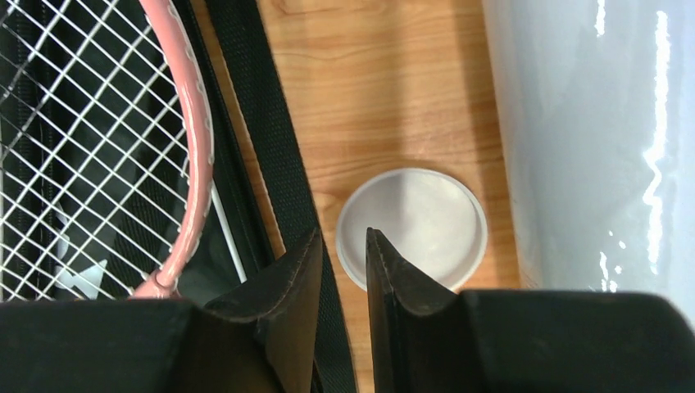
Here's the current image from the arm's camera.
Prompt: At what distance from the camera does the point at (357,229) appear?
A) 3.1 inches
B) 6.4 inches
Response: B) 6.4 inches

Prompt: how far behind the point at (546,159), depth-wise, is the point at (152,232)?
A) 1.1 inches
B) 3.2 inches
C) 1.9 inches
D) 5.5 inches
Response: C) 1.9 inches

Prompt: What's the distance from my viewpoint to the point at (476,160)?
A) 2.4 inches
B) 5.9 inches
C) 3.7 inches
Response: B) 5.9 inches

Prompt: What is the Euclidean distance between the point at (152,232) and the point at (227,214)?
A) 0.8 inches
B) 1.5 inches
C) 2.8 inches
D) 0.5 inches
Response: B) 1.5 inches

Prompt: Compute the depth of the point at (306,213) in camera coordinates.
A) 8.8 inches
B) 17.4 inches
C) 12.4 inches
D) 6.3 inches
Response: D) 6.3 inches

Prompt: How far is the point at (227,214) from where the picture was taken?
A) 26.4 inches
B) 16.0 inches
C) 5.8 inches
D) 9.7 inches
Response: C) 5.8 inches

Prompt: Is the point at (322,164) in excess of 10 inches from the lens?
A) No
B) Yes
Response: A) No

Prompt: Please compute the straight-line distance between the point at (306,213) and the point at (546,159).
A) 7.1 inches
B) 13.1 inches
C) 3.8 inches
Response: C) 3.8 inches

